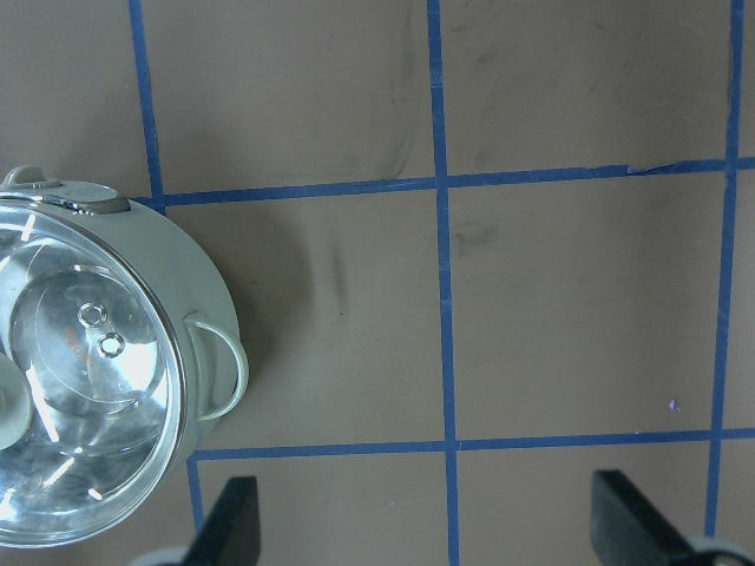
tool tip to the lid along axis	279 millimeters
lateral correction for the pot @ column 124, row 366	Left
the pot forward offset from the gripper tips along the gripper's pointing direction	282 millimeters
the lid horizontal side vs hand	Left
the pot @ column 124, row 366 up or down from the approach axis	Down
